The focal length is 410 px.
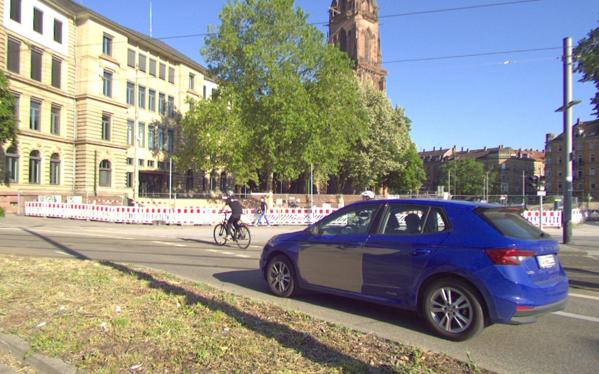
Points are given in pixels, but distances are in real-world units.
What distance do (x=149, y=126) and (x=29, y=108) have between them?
1520cm

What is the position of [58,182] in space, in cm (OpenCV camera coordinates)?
(-2360, -49, 3792)

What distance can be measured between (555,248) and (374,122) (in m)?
41.6

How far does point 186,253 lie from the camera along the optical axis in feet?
37.1

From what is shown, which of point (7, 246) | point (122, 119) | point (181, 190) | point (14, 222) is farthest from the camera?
point (181, 190)

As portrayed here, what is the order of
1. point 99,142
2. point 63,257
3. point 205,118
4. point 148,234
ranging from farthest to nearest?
point 99,142 > point 205,118 > point 148,234 > point 63,257

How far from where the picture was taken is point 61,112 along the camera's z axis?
38204mm

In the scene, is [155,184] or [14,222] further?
[155,184]

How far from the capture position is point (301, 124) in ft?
111

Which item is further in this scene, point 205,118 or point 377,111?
point 377,111

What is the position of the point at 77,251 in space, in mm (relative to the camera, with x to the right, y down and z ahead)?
(-6344, 1800, 11101)

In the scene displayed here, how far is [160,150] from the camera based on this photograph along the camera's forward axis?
50863mm

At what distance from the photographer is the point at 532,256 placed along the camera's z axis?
3852 mm

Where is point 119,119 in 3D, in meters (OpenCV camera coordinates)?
(-19.68, -7.11, 42.84)

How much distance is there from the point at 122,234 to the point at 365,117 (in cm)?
2787

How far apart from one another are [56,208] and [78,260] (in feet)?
69.8

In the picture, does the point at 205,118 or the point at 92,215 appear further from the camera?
the point at 205,118

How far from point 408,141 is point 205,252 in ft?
134

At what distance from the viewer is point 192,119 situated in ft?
113

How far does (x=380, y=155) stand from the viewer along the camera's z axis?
45.8 m

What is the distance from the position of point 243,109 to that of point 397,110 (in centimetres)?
1855

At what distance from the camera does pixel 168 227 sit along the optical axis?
24.2 meters

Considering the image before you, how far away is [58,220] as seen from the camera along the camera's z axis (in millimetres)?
27017
